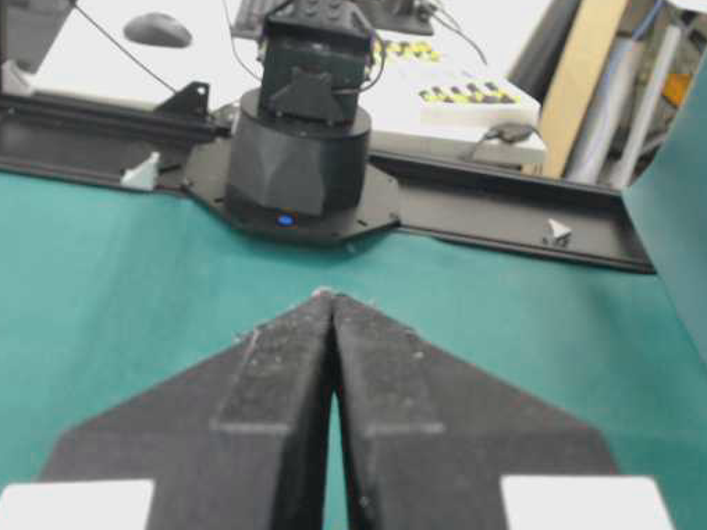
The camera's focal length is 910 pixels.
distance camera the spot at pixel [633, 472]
Approx. 60 cm.
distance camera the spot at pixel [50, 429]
Approx. 53 cm.
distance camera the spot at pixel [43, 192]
Approx. 77 cm.
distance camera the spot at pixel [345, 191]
Approx. 78 cm.
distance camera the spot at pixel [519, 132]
Approx. 111 cm.
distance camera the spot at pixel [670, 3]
Approx. 233 cm.
